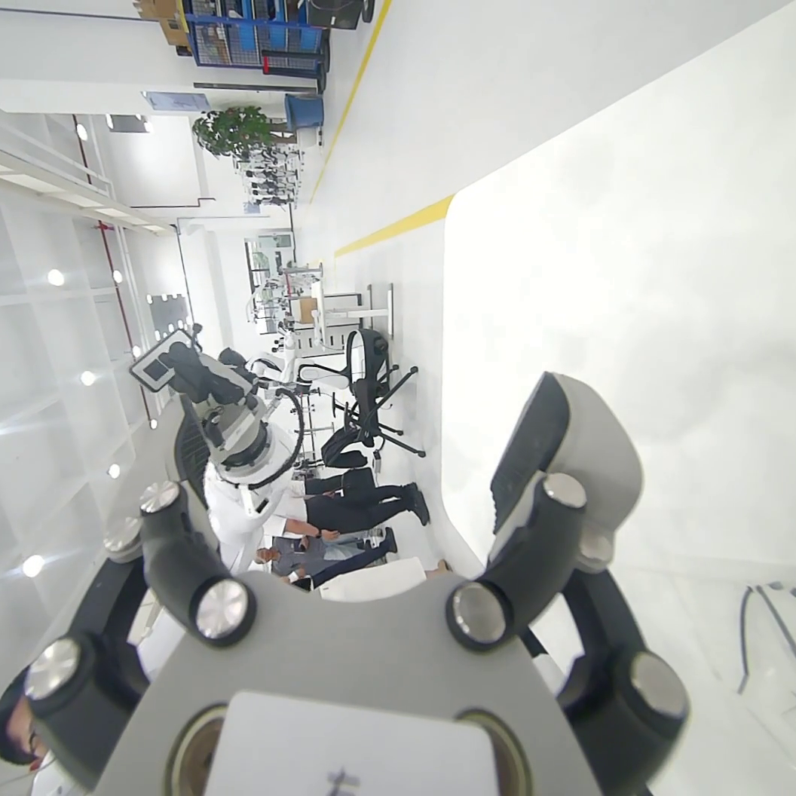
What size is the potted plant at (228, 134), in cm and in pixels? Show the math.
Physical size ≈ 104.1 cm
Edges: (201, 145), (268, 118)
Size in pixels = √((268 − 201)² + (145 − 118)²) = 72 px
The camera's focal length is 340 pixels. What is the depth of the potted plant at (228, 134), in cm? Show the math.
Distance from the camera = focal length × physical size ÷ size in pixels = 340 × 104.1 ÷ 72 = 491.6 cm
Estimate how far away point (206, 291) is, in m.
6.83
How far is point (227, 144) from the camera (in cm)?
482.5
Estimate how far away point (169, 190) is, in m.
6.32
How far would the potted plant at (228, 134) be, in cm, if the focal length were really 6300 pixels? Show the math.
Distance from the camera = focal length × physical size ÷ size in pixels = 6300 × 104.1 ÷ 72 = 9108.8 cm
